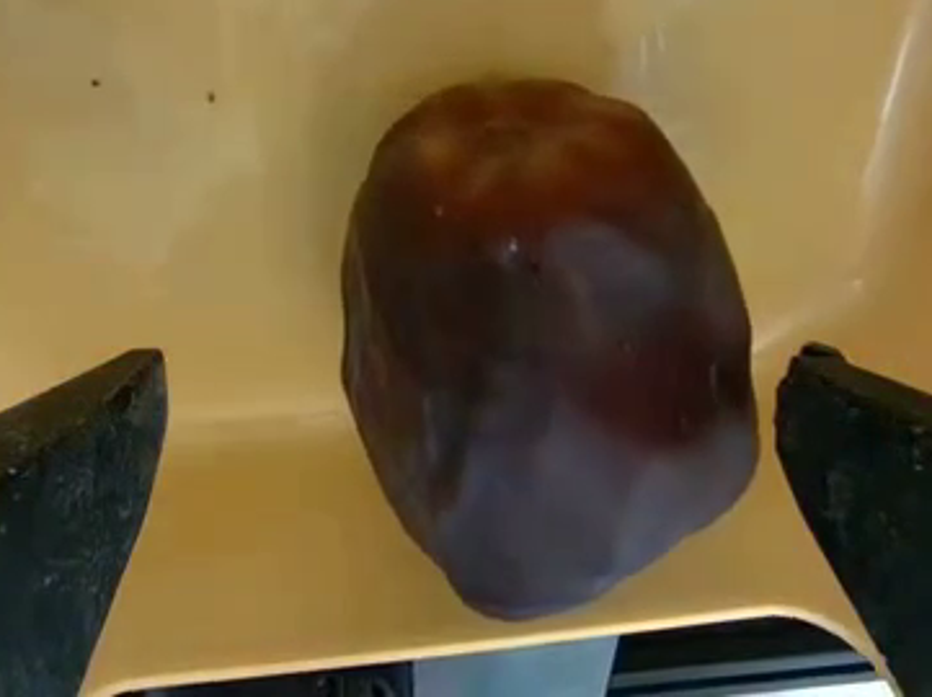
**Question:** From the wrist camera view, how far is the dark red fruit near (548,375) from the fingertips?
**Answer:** approx 1.7 cm

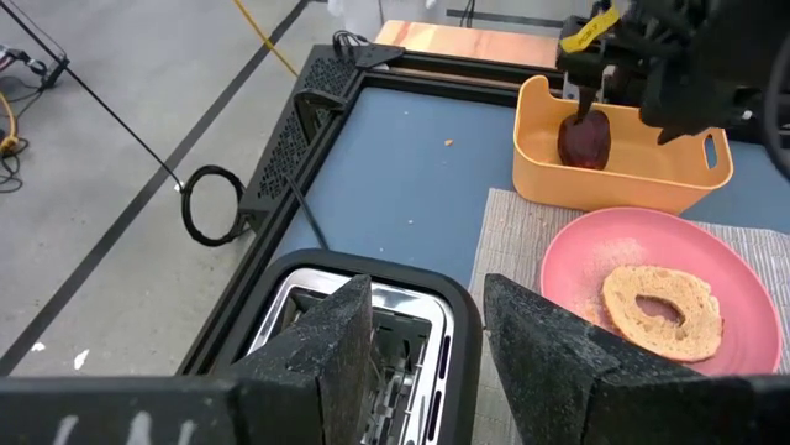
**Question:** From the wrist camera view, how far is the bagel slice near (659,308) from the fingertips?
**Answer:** approx 35.2 cm

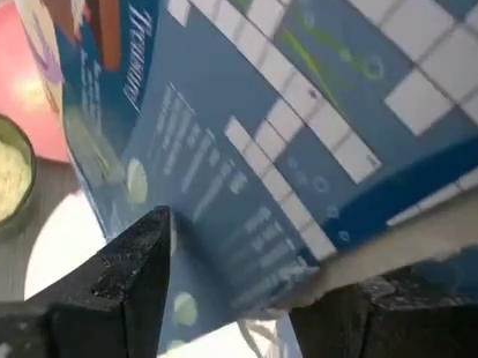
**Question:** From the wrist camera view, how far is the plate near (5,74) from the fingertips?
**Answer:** approx 33.0 cm

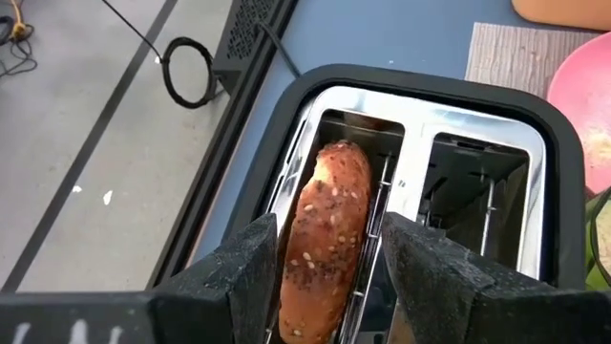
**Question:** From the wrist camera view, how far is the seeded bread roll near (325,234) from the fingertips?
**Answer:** approx 1.0 cm

